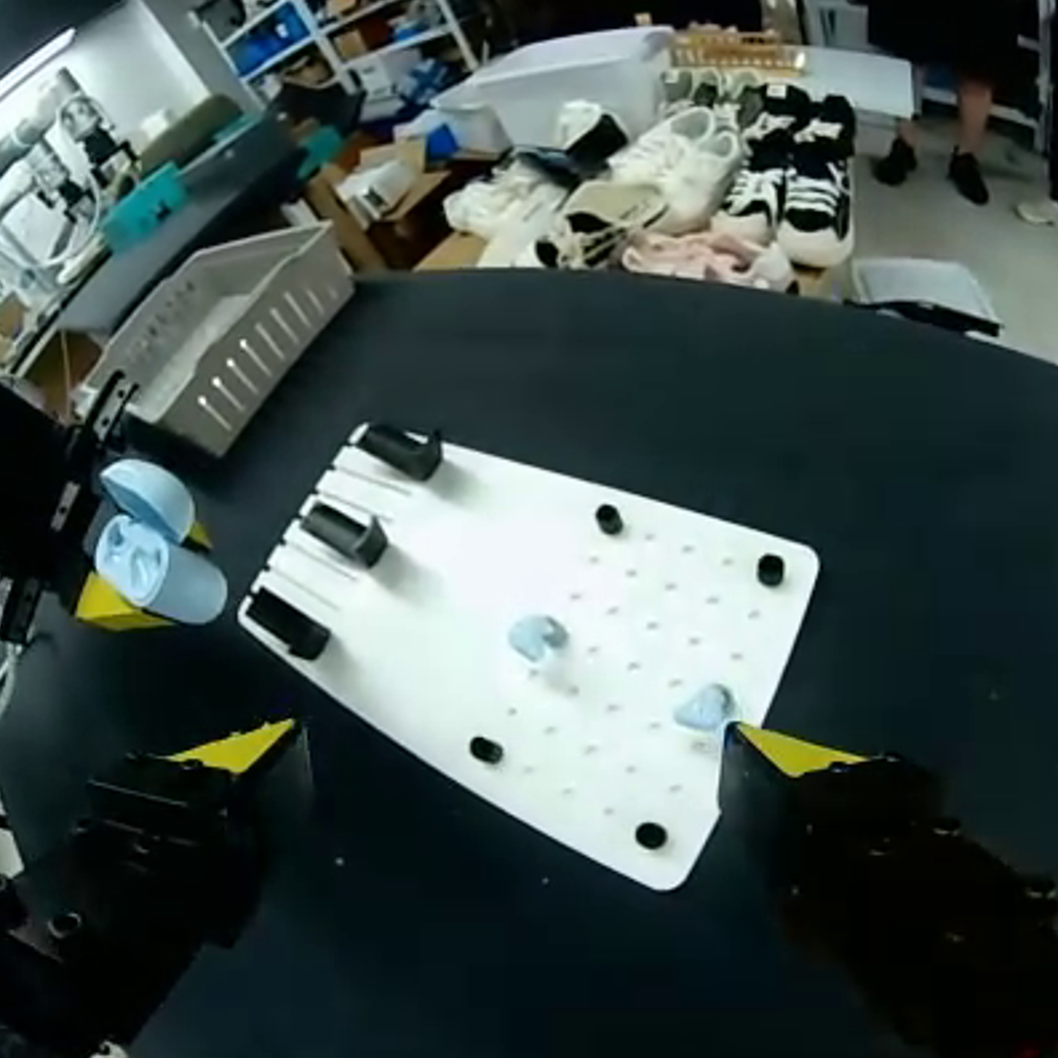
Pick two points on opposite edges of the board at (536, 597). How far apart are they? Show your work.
Real size ~ 15.9 cm
Edges: (448, 776), (593, 484)
Apparent size = sqrt((593 - 448)**2 + (776 - 484)**2) = 326 px
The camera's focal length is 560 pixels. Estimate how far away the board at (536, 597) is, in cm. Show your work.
Depth = focal length * real size / apparent size = 560 * 15.9 / 326 = 27.3 cm
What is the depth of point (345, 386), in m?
0.427
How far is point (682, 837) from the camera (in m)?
0.189
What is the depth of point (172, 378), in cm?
60.3
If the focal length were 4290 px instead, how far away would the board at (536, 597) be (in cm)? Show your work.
Depth = focal length * real size / apparent size = 4290 * 15.9 / 326 = 209.2 cm
